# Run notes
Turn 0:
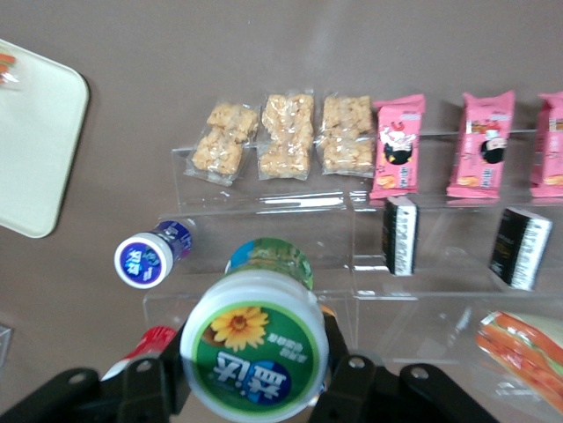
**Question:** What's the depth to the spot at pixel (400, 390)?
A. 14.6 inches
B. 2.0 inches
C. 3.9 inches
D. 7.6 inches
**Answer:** C.

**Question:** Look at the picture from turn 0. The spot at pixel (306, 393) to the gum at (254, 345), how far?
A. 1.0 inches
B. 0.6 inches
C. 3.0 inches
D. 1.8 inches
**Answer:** A.

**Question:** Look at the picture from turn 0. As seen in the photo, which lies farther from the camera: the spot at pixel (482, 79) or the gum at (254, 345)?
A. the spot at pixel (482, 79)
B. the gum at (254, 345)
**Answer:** A.

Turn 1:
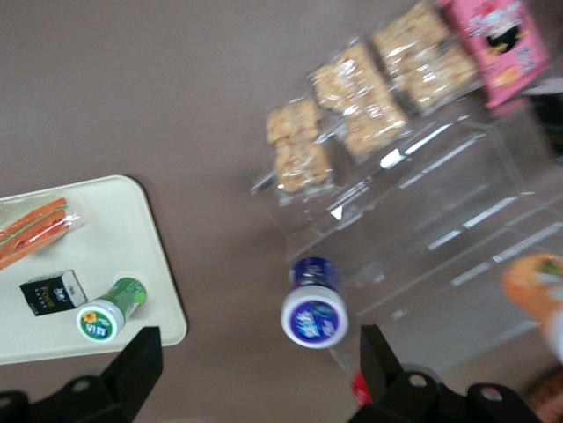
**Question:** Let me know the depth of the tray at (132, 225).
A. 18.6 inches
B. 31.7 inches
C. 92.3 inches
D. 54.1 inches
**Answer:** A.

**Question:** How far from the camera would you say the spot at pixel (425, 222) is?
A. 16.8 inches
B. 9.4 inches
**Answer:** A.

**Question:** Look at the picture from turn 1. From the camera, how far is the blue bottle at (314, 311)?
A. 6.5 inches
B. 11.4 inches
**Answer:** B.

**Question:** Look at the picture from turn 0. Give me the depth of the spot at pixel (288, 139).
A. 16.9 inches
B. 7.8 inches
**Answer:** A.

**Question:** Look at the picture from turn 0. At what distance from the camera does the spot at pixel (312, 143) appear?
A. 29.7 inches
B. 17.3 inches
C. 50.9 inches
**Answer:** B.

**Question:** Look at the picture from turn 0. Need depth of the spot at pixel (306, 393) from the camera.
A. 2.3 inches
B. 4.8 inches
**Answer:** B.

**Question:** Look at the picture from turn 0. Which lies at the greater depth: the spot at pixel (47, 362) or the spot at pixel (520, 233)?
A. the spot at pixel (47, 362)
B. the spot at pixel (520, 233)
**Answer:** A.

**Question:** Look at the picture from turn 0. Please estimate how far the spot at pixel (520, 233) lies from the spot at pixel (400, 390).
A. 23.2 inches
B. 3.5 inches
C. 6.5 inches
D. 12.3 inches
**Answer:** D.

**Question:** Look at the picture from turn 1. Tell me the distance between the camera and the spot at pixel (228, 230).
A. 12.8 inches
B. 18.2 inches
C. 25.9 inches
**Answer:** B.

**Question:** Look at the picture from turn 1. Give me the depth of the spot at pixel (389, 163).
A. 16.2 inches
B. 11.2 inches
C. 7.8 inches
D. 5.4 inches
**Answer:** A.

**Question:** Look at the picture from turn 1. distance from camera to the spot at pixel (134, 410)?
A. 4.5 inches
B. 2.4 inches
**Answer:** A.

